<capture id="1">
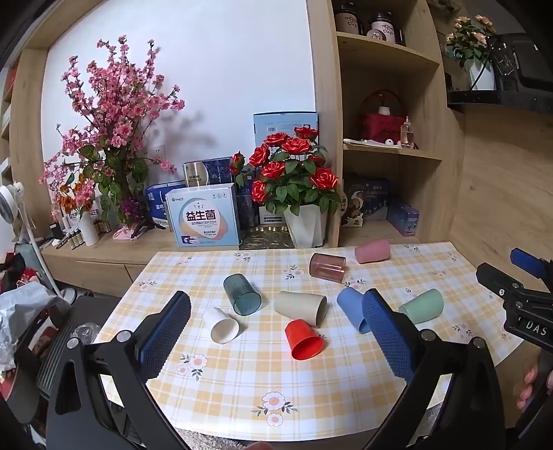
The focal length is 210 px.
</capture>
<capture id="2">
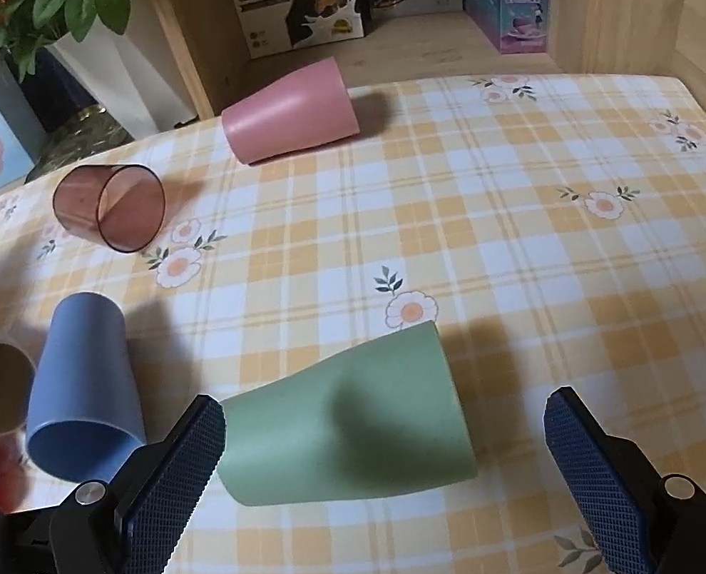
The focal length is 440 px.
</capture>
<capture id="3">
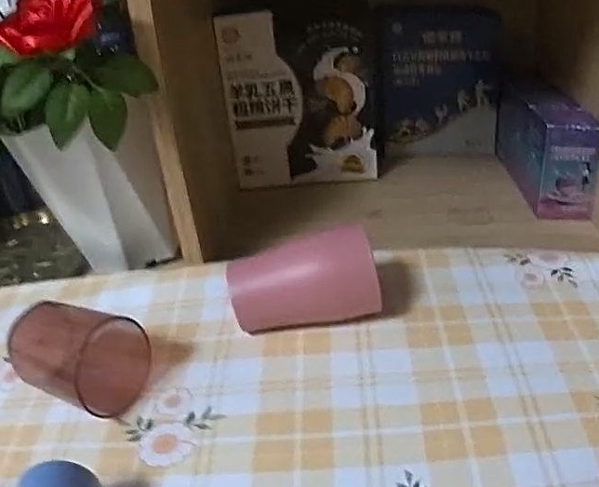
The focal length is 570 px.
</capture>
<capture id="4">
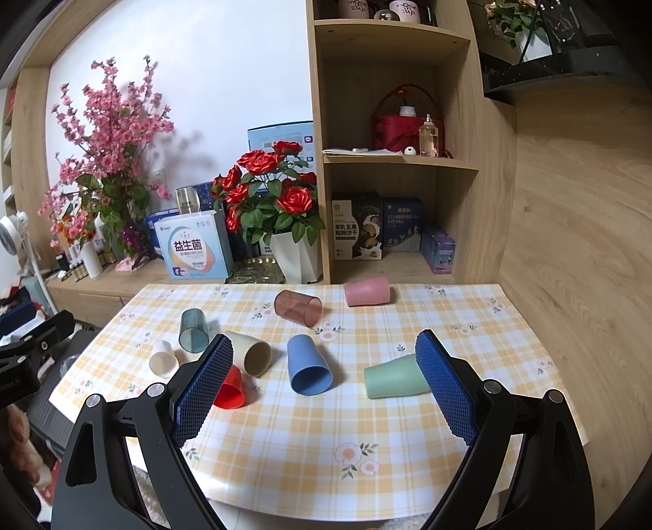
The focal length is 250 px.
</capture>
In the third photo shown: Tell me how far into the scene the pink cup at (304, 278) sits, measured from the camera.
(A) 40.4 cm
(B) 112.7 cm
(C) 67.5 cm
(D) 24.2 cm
(A) 40.4 cm
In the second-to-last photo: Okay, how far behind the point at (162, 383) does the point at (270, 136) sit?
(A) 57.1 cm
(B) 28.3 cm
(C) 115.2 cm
(B) 28.3 cm
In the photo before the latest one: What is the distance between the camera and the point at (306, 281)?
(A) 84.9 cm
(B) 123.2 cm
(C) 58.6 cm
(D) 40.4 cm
(D) 40.4 cm
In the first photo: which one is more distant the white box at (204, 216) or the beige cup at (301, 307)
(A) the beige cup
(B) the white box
(B) the white box
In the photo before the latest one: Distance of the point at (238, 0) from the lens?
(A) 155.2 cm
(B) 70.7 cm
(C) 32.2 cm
(B) 70.7 cm
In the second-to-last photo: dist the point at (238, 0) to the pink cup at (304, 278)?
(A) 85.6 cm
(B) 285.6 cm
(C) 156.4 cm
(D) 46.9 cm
(D) 46.9 cm
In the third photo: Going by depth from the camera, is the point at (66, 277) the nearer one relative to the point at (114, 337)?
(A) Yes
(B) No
(B) No
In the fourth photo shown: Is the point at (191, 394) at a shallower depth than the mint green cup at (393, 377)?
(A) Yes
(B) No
(A) Yes
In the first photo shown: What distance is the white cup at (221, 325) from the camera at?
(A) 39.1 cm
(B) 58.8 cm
(A) 39.1 cm
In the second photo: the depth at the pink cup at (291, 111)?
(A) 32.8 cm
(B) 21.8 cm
(A) 32.8 cm
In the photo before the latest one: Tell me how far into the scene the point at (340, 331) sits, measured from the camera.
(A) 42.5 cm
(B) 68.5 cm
(A) 42.5 cm
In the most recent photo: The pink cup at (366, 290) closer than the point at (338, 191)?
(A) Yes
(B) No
(A) Yes
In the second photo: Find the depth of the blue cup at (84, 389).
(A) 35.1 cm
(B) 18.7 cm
(B) 18.7 cm
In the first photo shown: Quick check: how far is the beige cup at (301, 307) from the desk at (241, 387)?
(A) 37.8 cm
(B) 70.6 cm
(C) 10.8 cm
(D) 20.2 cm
(D) 20.2 cm
